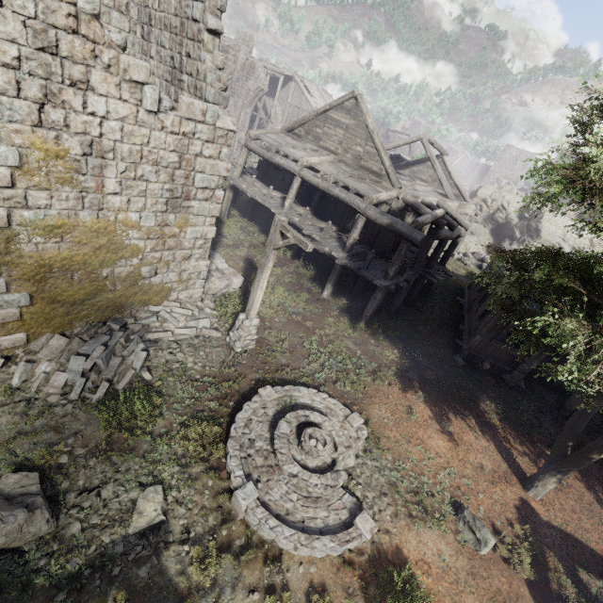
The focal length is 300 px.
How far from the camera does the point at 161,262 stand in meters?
9.44

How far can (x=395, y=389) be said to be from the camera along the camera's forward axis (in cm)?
1120

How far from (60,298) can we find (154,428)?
4251 mm

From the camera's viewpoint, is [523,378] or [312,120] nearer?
[523,378]

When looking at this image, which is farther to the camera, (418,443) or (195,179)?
(418,443)

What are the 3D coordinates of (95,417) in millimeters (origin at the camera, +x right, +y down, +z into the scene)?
(-4934, 2789, 7227)

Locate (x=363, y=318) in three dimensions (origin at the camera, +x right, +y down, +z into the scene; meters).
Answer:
(2.86, 0.81, 13.98)

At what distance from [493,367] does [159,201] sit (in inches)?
597

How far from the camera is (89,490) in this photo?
6.06 m

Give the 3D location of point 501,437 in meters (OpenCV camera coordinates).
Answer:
(7.11, 4.83, 10.70)

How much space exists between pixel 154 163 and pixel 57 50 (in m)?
2.51

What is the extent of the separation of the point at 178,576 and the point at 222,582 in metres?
0.80

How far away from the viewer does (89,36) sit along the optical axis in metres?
5.54

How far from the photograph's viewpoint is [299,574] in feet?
19.5

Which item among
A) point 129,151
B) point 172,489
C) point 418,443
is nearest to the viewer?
point 172,489

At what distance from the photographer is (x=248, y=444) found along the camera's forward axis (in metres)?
7.35

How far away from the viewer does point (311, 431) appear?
297 inches

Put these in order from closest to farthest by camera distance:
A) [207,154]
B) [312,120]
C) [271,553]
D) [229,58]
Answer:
[271,553], [207,154], [312,120], [229,58]

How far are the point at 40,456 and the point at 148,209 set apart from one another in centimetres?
616

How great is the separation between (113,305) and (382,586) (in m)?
9.71

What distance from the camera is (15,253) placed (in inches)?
264

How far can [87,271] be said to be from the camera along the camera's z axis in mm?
8016
